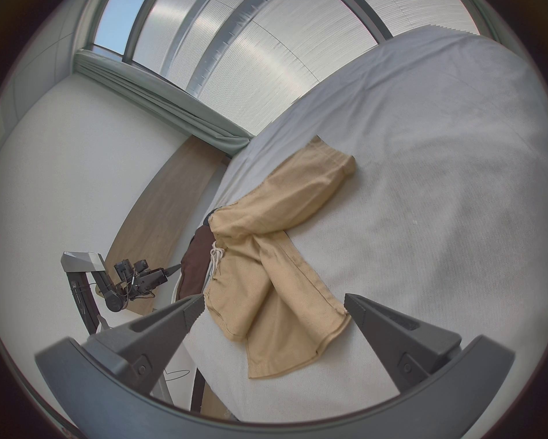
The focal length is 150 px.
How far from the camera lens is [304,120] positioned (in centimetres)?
52.9

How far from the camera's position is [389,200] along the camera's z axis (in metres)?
0.157

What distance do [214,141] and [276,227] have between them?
1.249m

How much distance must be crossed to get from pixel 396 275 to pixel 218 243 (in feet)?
1.480

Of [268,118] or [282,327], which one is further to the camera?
[268,118]

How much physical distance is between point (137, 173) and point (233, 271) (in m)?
1.154

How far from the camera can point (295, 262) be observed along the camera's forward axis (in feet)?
0.746

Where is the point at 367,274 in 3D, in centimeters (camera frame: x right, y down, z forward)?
(10.2, 6.0, 14.2)

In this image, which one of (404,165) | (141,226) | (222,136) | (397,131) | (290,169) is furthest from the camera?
(222,136)

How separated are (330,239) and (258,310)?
0.548 ft

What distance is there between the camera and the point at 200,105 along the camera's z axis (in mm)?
964

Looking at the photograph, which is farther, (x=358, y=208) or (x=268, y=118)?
(x=268, y=118)

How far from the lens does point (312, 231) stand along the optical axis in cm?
23.7

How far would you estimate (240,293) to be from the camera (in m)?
0.285

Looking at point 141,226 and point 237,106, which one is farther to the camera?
point 237,106

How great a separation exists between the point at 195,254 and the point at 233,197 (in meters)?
0.299

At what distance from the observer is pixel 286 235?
10.85 inches

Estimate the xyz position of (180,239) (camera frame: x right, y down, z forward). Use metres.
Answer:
(-0.654, 0.137, 0.933)

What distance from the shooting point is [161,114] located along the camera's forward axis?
943 millimetres

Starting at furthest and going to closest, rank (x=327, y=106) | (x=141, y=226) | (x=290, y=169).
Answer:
(x=141, y=226)
(x=327, y=106)
(x=290, y=169)

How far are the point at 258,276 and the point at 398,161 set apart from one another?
0.279 metres

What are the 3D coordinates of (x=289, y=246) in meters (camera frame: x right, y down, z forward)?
(0.027, 0.047, 0.255)

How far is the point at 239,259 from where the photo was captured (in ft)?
1.098
